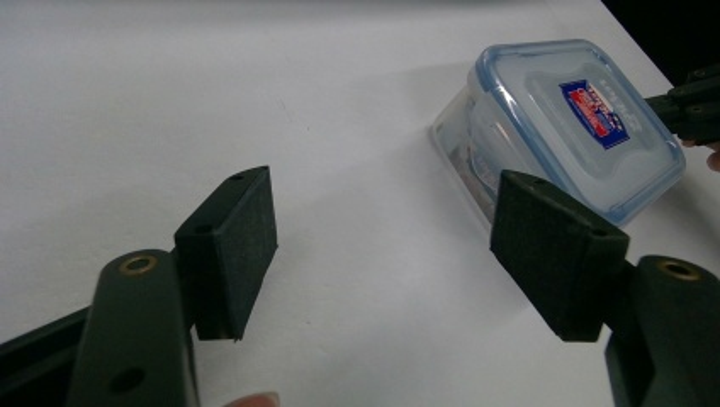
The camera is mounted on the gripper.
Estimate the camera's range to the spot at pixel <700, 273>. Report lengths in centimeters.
6.8 centimeters
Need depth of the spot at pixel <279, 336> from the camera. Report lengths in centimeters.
11.9 centimeters
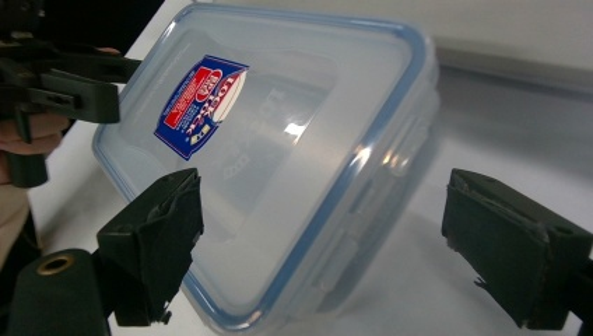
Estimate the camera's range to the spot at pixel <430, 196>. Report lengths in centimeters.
14.3 centimeters
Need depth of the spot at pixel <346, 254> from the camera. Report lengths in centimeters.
14.7 centimeters
